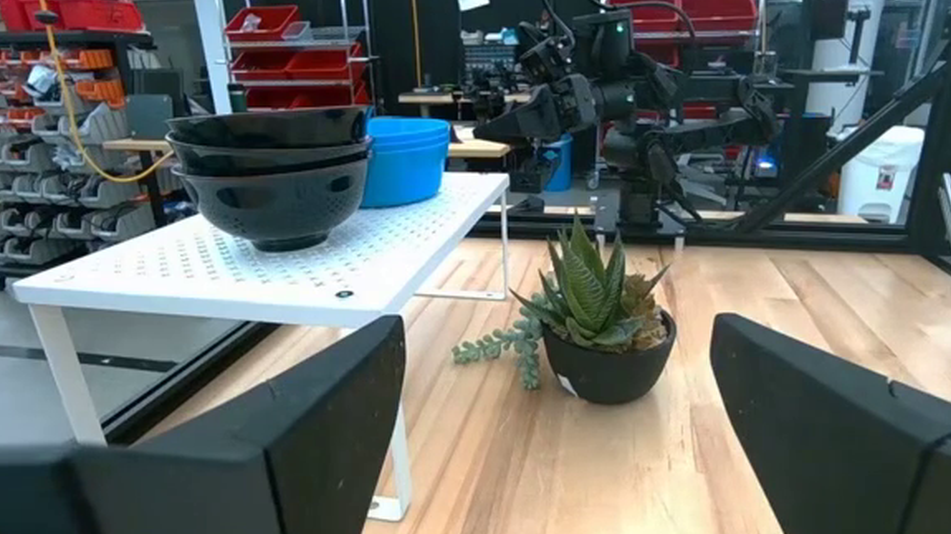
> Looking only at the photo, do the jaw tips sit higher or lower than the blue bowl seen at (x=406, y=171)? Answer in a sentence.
In the photo, the jaw tips appear lower than the blue bowl seen at (x=406, y=171).
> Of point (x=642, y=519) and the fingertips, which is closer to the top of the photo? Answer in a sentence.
The fingertips are closer to the top edge than point (x=642, y=519).
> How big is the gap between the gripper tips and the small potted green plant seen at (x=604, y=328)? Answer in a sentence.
The straight-line distance between the gripper tips and the small potted green plant seen at (x=604, y=328) is 276mm.
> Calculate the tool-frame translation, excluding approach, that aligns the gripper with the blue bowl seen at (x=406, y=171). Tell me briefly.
It's 102mm left and 34mm down.
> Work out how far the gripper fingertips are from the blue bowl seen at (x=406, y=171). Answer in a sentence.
Measured at the fingertips, my distance to the blue bowl seen at (x=406, y=171) is 360mm.
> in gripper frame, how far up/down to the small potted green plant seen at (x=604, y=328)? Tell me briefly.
You'd move 125mm down.
